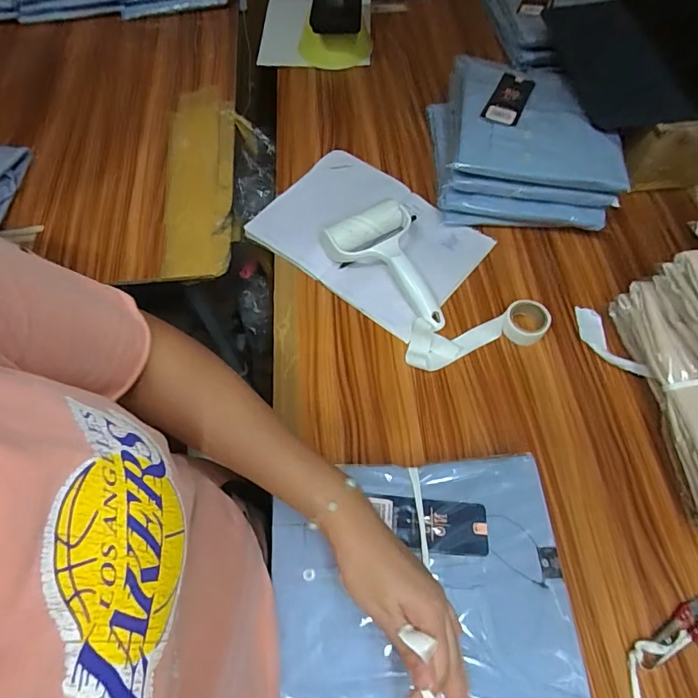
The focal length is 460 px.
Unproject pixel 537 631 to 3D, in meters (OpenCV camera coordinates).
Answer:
(0.155, 0.233, 0.377)

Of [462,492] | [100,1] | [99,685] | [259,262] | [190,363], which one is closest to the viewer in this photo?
[99,685]

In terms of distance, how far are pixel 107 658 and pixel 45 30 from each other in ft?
3.899

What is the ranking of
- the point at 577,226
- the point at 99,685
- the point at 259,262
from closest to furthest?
the point at 99,685
the point at 577,226
the point at 259,262

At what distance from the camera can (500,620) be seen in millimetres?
377

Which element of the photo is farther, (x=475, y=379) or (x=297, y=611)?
(x=475, y=379)

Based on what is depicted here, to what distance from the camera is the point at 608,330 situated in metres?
0.552

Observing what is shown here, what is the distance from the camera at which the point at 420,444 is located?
1.624 ft

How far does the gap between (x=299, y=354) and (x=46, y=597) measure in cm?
40.5

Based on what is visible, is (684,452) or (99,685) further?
(684,452)

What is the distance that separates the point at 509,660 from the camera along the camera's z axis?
366mm

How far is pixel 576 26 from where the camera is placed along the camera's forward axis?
0.770 meters

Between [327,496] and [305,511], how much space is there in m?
0.023

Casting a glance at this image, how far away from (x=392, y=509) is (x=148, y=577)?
0.875 feet

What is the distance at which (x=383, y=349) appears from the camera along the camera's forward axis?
0.550 meters

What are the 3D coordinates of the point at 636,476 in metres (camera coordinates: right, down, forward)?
(0.300, 0.133, 0.482)

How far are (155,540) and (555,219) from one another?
0.602 meters

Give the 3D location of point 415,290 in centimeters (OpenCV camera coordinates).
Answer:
(7.9, -7.0, 55.0)

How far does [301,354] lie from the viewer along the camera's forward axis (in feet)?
1.801

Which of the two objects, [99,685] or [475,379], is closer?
[99,685]

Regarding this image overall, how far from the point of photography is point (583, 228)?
613 mm

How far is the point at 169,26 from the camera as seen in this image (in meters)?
0.947

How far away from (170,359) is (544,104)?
591mm
